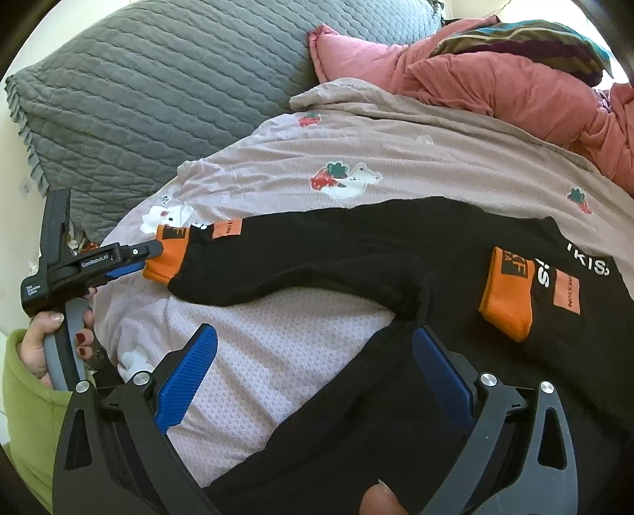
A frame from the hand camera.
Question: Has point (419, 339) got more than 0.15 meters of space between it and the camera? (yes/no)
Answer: No

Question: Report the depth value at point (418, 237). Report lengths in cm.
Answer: 22.8 centimeters

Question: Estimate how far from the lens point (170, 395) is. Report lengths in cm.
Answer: 6.4 centimeters

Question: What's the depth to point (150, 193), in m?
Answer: 0.470 meters

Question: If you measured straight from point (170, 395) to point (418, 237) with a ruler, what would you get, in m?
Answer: 0.236 meters

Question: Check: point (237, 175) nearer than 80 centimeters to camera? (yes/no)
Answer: Yes

